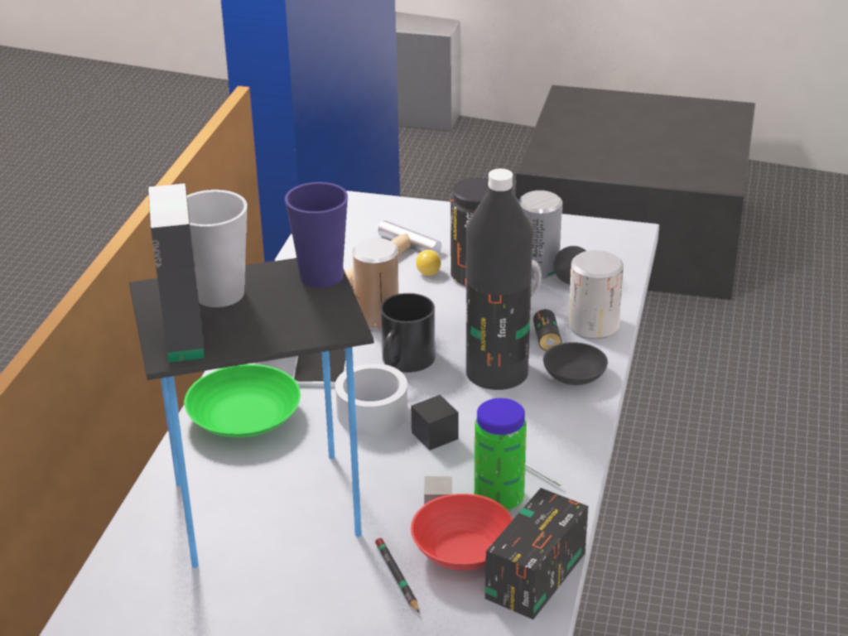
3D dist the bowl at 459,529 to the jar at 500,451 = 11 cm
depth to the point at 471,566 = 167 cm
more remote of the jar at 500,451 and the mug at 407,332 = The mug
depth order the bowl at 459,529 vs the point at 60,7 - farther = The point at 60,7
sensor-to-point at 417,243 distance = 230 cm
